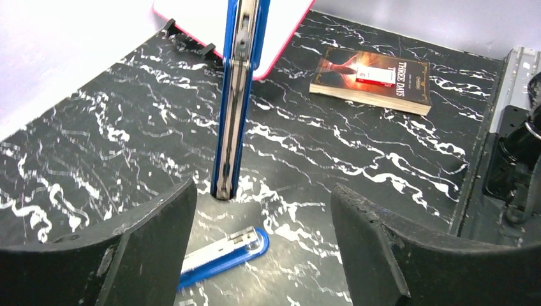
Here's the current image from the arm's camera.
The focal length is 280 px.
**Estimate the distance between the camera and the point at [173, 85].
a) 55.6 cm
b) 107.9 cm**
a)

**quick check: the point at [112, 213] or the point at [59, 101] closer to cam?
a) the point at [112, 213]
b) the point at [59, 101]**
a)

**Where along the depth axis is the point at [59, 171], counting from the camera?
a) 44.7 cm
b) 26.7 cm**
a)

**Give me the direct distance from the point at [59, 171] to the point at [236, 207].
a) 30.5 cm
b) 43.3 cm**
a)

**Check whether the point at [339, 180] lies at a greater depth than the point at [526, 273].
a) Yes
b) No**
a)

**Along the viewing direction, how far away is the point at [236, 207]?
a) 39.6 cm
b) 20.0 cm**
a)

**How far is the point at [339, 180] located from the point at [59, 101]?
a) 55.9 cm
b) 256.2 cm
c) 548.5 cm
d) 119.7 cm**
a)

